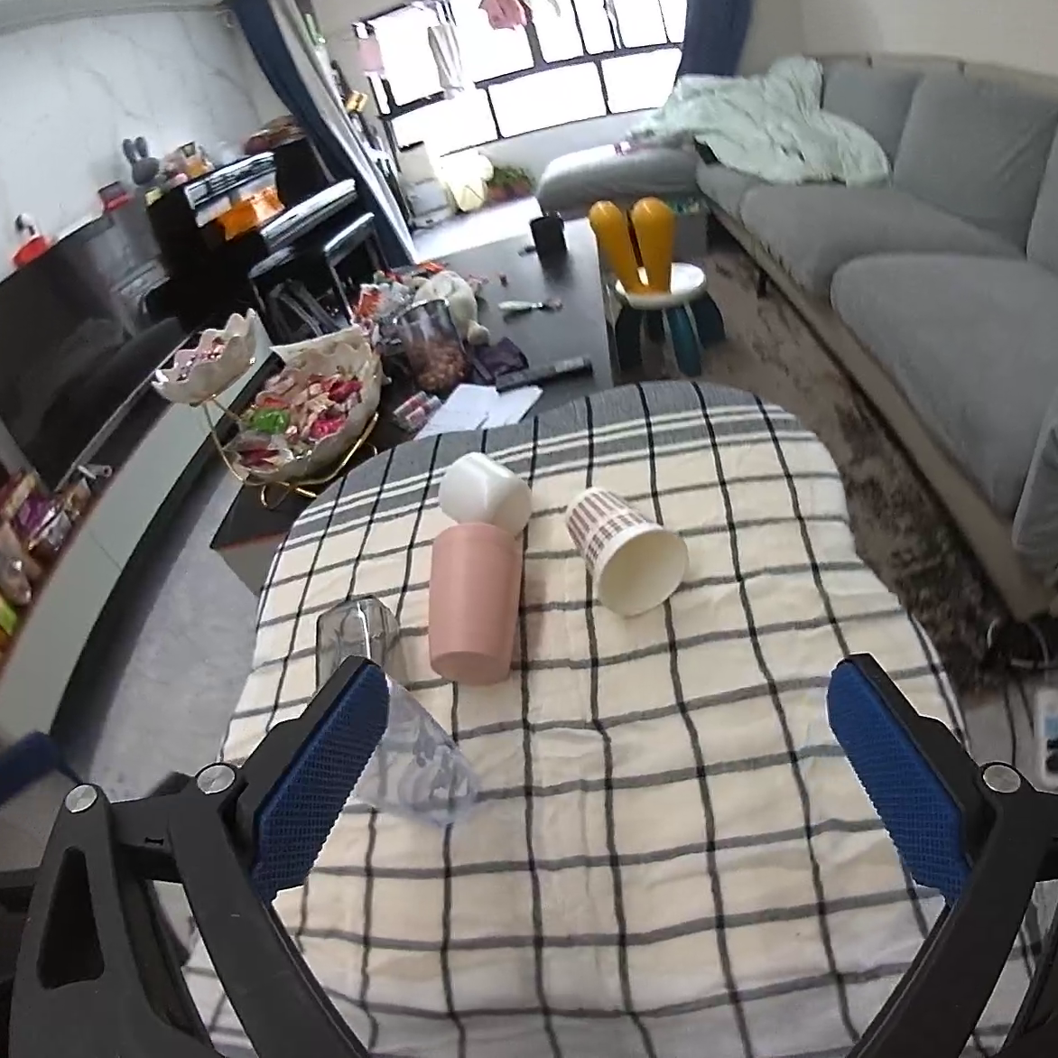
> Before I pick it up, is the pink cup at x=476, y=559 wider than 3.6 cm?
yes
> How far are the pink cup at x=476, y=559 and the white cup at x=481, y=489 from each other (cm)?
roughly 8.3 cm
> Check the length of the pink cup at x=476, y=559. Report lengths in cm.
roughly 12.0 cm
